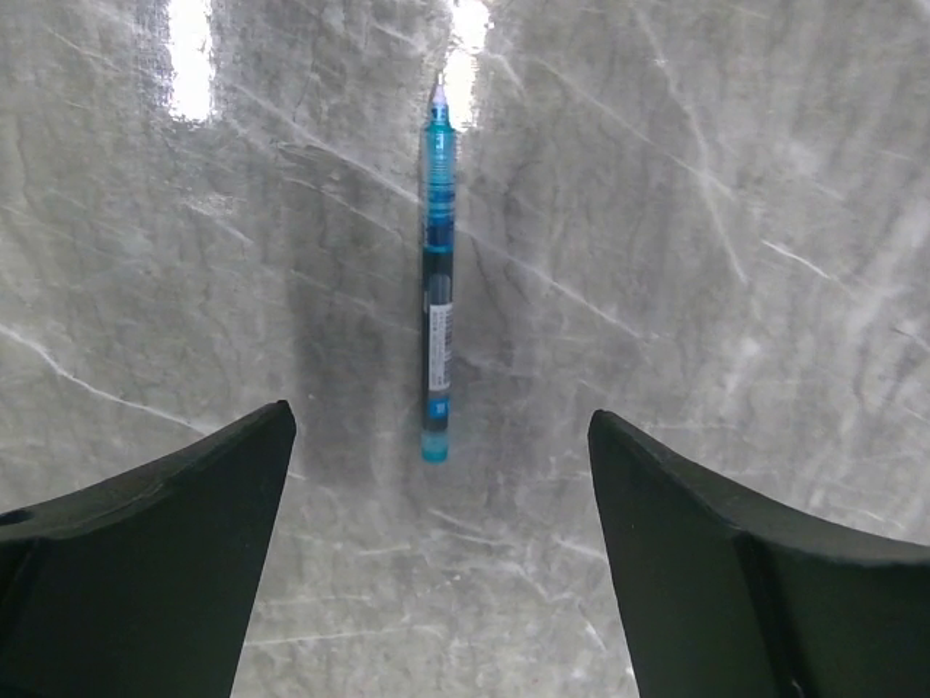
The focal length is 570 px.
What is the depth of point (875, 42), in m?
0.17
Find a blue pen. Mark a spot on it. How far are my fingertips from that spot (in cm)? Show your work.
Where the fingertips would meet: at (440, 420), depth ≈ 14.9 cm
Blue pen: at (438, 134), depth ≈ 15.4 cm
Forward = object depth - fingertip depth = 15.4 - 14.9 = 0.5 cm
Right of the fingertips ≈ -0.1 cm
Down from the fingertips ≈ -7.7 cm
Total distance = √(forward² + right² + down²) = √(0.5² + (-0.1)² + (-7.7)²) = 7.7 cm
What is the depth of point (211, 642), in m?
0.10
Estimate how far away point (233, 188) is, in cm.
16.0
